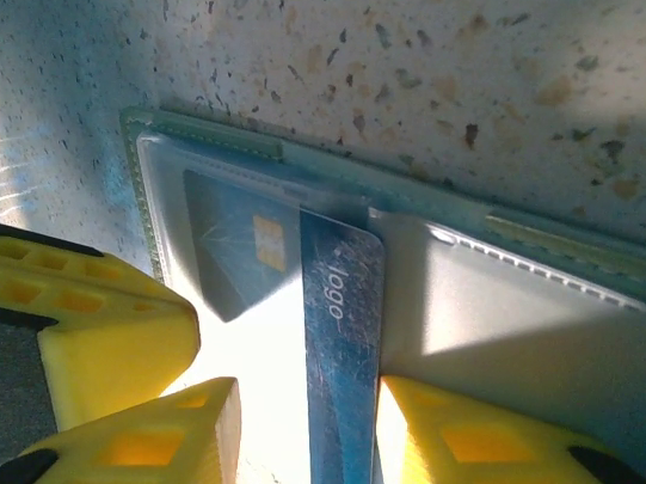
(1) How much left-right adjustment before the fingers are lined up with the blue-and-white credit card at (342,339)?
Solution: 0.007 metres right
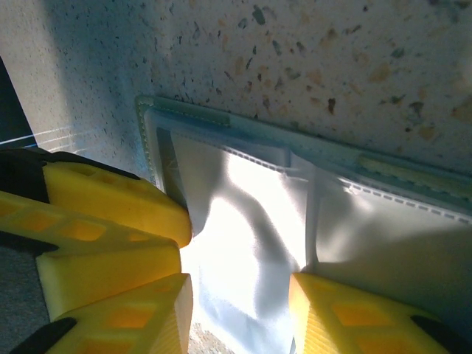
(2) How much left-right adjustment before the fingers are lined up with the card holder at (221,122)?
Solution: 0.007 metres left
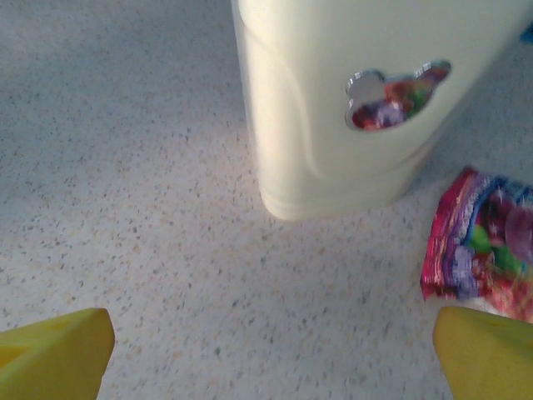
(3) How much left-right adjustment before the fingers are lined up with the pink snack packet at (483,242)?
A: 0.130 metres right B: 0.130 metres left
Solution: A
